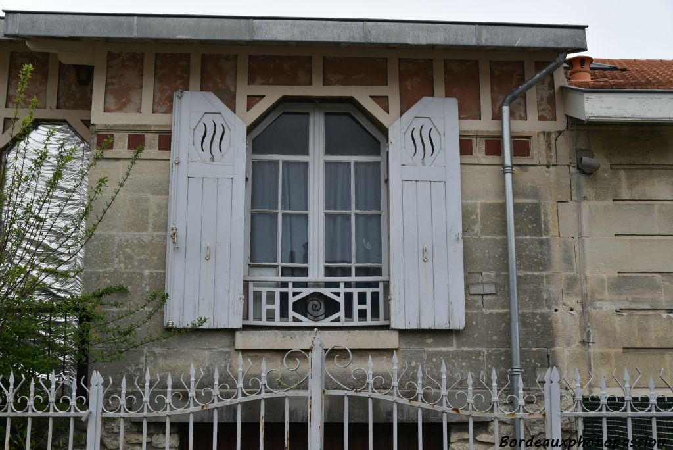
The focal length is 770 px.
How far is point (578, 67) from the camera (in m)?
6.80
